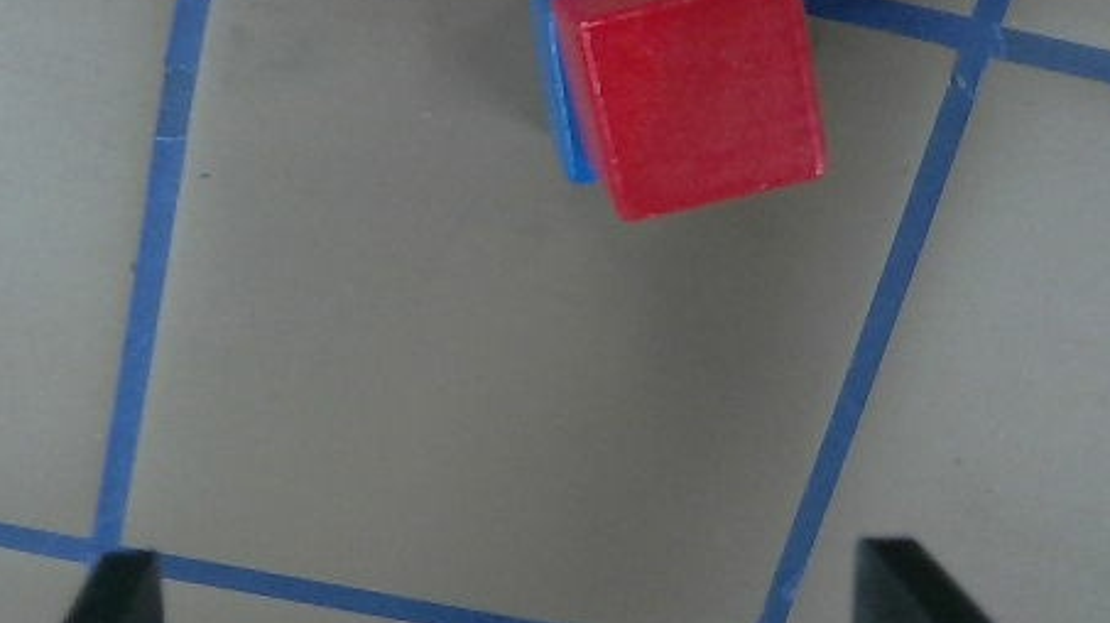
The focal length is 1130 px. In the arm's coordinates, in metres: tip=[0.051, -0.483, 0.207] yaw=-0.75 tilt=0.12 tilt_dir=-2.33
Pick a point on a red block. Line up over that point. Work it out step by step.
Red block: pixel (687, 55)
Spot straight below the gripper: (457, 205)
Offset right in the picture ≈ 0.049 m
Offset up in the picture ≈ 0.058 m
Picture right, in the arm's axes = (cos(yaw), sin(yaw)) = (cos(-0.75), sin(-0.75)) = (0.732, -0.682)
Picture up, in the arm's axes = (-sin(yaw), cos(yaw)) = (0.682, 0.732)
Move = offset right · picture right + offset up · picture up = 0.049 · (0.732, -0.682) + 0.058 · (0.682, 0.732) = (0.075, 0.009) m
Target = tip + move = (0.051, -0.483) + (0.075, 0.009) = (0.126, -0.474) m
Distance to move = √(0.075² + 0.009²) = 0.076 m
Lined up before moving (within 0.02 m)? 0.076 ≥ 0.02, so no
